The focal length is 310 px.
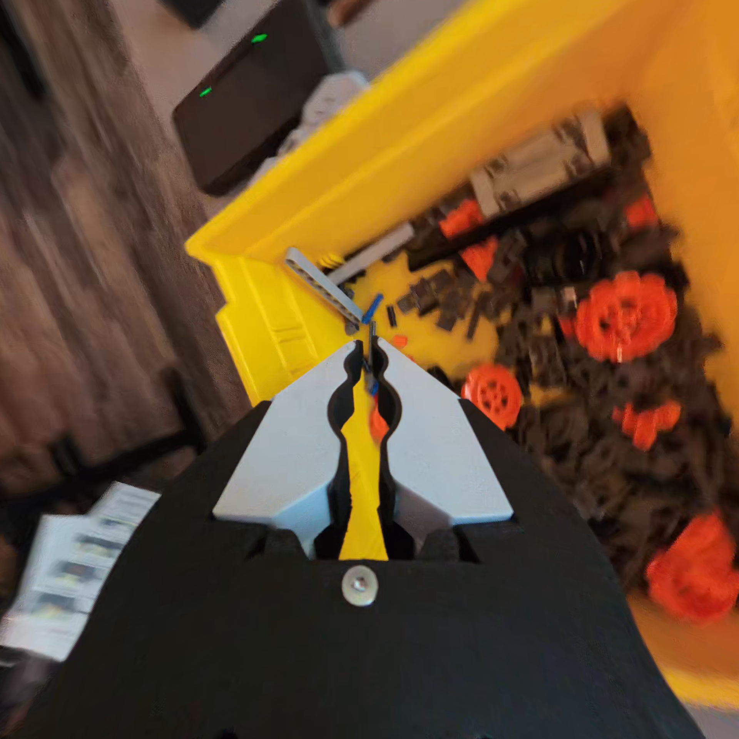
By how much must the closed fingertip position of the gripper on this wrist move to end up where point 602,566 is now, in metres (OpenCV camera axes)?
(0.043, 0.050, -0.097)

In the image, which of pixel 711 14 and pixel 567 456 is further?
pixel 567 456

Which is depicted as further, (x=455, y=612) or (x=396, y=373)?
(x=396, y=373)

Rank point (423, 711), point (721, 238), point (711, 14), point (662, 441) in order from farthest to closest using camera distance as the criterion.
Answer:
point (662, 441)
point (721, 238)
point (711, 14)
point (423, 711)

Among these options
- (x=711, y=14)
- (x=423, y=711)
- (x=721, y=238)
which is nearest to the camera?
(x=423, y=711)

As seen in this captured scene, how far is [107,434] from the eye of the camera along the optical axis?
1627 millimetres

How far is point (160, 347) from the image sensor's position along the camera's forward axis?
53.21 inches

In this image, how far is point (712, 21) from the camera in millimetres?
102

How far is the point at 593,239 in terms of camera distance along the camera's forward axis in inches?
5.95

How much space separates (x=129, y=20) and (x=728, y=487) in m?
0.506

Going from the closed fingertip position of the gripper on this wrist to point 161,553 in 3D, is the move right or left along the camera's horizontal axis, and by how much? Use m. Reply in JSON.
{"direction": "left", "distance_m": 0.039}

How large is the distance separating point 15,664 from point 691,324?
1774mm

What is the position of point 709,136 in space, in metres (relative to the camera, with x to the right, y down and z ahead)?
(0.127, -0.087, 0.116)

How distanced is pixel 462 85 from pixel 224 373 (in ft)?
4.274

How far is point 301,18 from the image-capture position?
179mm

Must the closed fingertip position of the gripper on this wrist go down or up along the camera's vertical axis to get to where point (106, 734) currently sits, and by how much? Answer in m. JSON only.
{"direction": "down", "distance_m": 0.058}

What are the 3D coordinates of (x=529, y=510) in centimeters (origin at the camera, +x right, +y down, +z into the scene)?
(3.4, 3.0, 6.5)

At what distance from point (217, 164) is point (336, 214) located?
13.0cm

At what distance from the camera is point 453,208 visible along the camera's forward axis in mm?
167

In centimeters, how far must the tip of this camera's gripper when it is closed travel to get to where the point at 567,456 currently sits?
13.5

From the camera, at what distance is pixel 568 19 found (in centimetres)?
9.4

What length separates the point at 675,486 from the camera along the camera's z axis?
0.538 ft

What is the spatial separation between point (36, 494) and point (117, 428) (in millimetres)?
796

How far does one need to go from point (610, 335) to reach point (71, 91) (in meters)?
2.014

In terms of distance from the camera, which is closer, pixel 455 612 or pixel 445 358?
pixel 455 612

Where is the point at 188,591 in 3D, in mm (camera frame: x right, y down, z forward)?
(-30, 36, 51)

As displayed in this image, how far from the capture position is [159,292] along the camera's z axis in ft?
4.223
